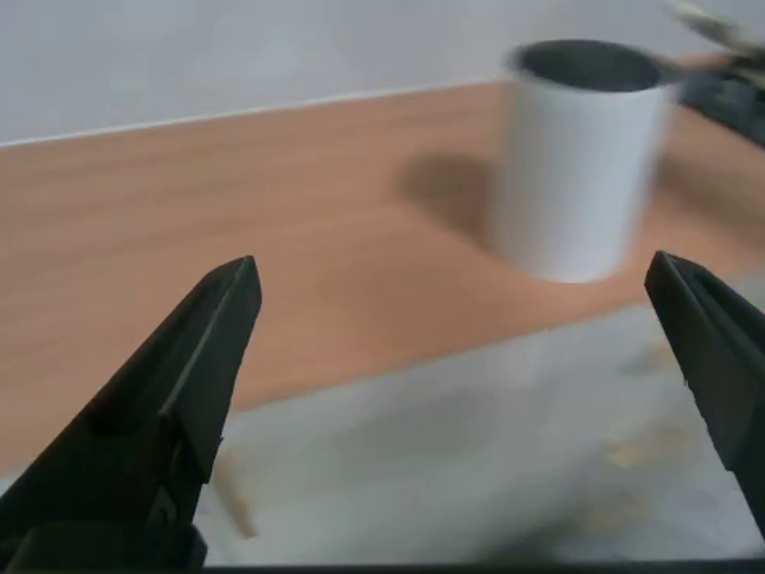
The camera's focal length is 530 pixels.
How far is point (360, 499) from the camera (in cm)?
66.2
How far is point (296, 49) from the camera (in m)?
0.837
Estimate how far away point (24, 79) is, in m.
0.737
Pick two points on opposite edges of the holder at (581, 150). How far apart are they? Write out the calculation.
True span ≈ 22.8 cm
Edge pixels: (564, 281), (597, 40)
Apparent span = √((597 − 564)² + (281 − 40)²) = 243 px
